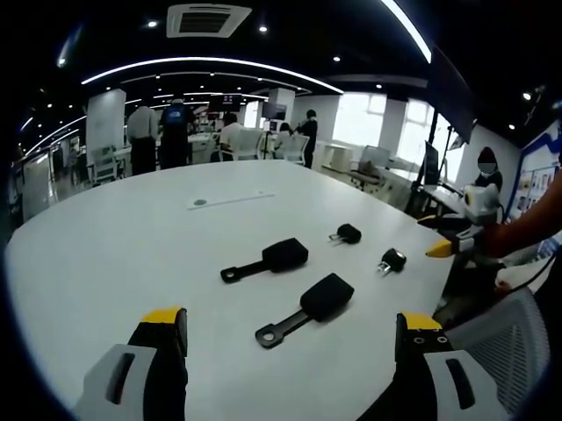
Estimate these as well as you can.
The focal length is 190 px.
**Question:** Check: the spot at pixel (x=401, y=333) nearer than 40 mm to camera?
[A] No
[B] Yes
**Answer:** A

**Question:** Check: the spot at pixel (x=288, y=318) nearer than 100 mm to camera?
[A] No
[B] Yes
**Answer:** A

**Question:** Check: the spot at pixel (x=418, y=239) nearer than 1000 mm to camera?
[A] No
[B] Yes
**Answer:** B

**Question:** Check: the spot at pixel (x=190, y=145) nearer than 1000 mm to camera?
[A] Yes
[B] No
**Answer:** B

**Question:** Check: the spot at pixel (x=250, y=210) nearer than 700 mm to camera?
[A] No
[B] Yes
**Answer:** B

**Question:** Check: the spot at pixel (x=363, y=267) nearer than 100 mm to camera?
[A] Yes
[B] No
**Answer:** B

